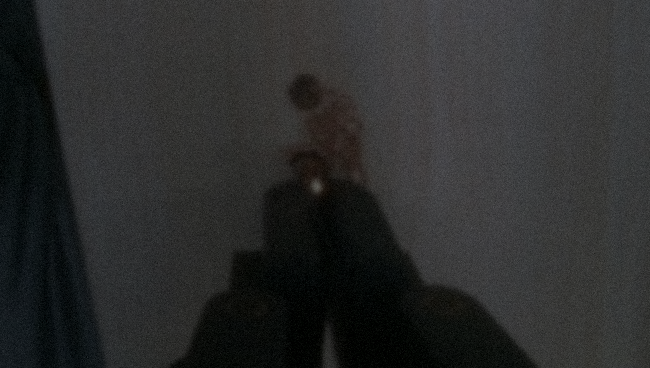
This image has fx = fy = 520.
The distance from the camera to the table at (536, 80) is 10.4 centimetres.
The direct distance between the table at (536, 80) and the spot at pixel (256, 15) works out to 5.5 centimetres.
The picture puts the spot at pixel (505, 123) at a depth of 10.6 centimetres.
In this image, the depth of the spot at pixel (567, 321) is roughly 11.7 centimetres.
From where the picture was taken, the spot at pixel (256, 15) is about 9.8 centimetres away.
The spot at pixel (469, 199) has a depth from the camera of 10.9 centimetres.
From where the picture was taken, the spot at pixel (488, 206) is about 11.0 centimetres away.
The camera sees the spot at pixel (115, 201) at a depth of 10.5 centimetres.
